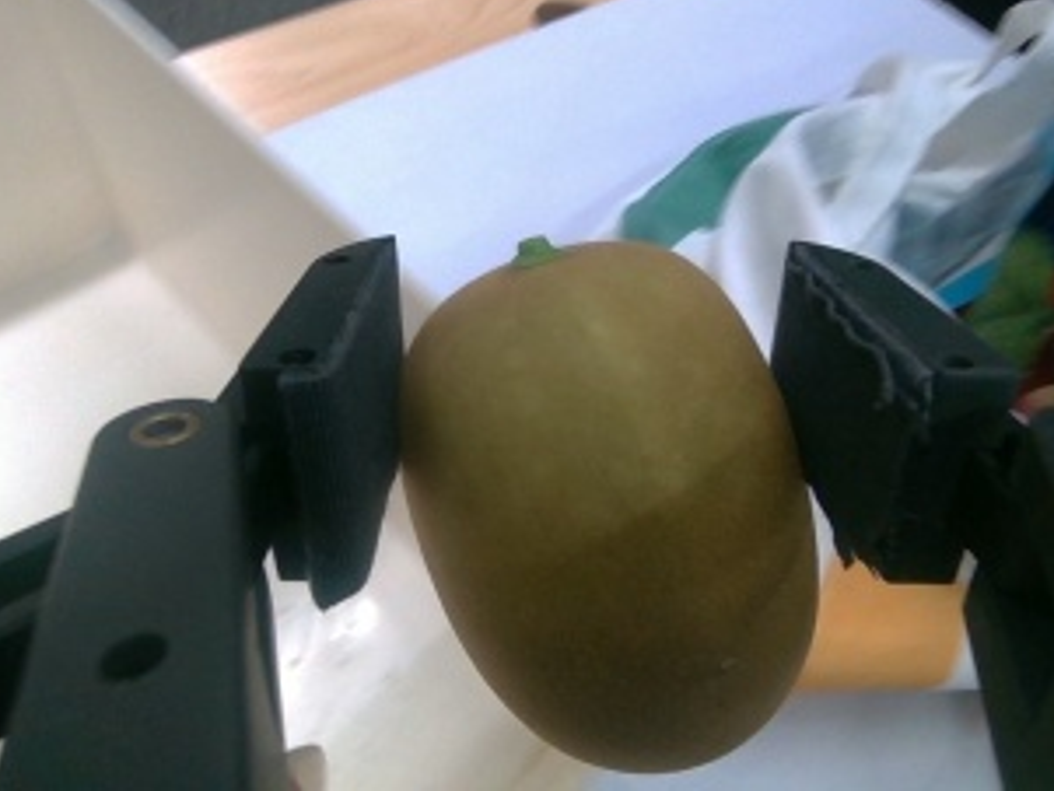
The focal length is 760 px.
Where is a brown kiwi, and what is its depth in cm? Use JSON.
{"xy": [604, 512], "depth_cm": 8.8}
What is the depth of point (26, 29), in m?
0.23
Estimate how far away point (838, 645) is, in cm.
23.3
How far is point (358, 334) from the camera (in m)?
0.09
